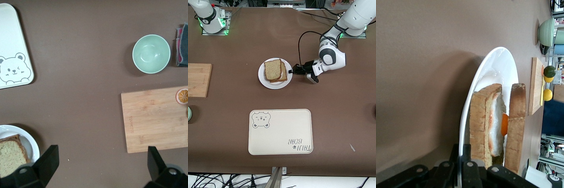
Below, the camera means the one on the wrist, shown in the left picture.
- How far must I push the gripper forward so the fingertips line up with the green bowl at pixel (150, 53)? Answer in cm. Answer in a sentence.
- The axial distance from the jaws to the green bowl at pixel (150, 53) is 37.0 centimeters.
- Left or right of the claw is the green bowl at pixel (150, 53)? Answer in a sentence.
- Measured against the claw, the green bowl at pixel (150, 53) lies right.
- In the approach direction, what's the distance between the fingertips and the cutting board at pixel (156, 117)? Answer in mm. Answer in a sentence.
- In the gripper's forward direction, the gap from the tips to the cutting board at pixel (156, 117) measures 386 millimeters.
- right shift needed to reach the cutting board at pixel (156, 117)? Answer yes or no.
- yes
